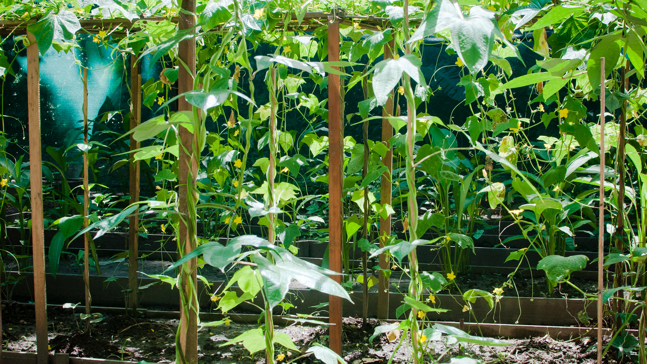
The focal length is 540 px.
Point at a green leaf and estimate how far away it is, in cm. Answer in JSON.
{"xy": [469, 337], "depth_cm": 199.4}
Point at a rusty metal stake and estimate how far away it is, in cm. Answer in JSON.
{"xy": [336, 182], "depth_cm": 304.5}
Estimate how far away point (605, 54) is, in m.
2.412
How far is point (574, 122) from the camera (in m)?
3.557
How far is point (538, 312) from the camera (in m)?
4.337
